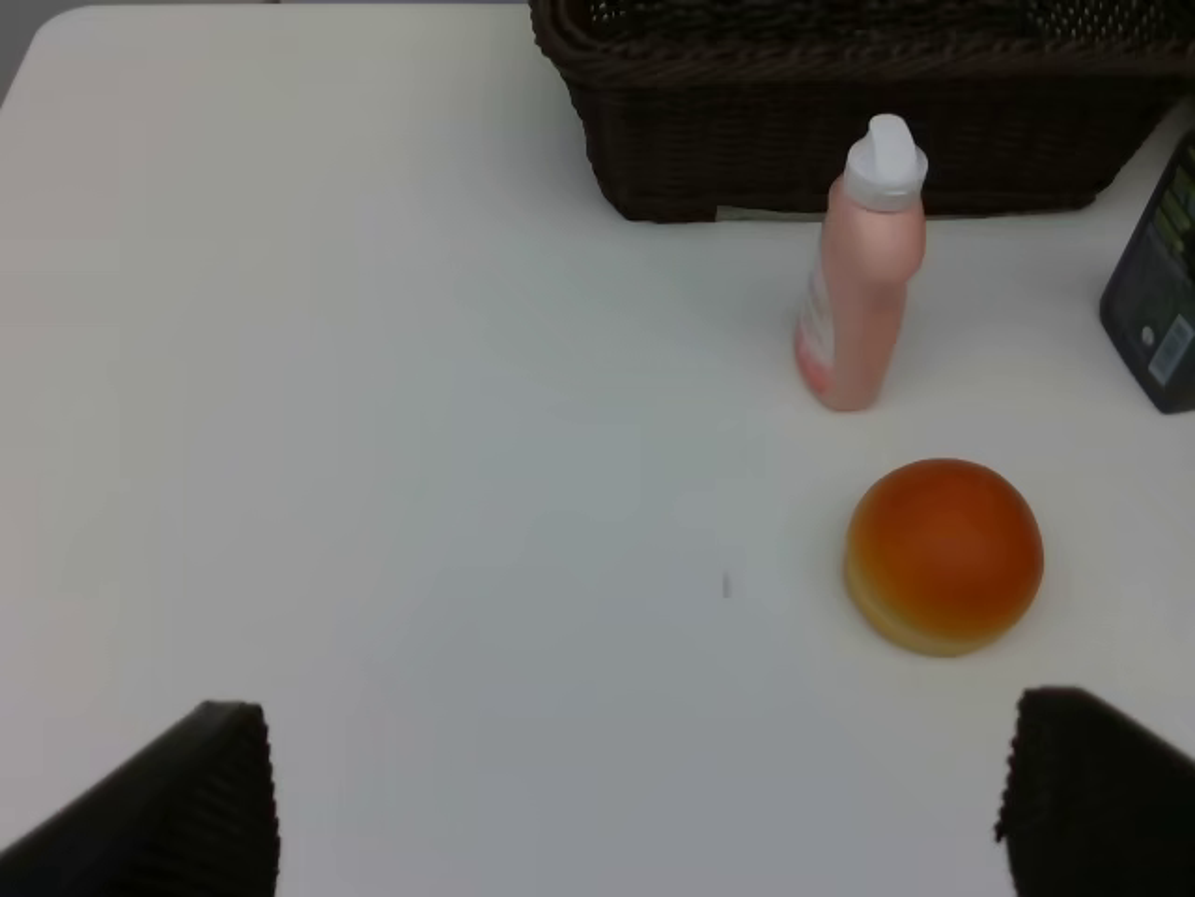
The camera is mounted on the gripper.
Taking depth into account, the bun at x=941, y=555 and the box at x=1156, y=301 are 16 centimeters apart.
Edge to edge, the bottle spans 4 centimeters.
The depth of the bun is 39 centimeters.
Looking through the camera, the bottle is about 42 centimeters away.
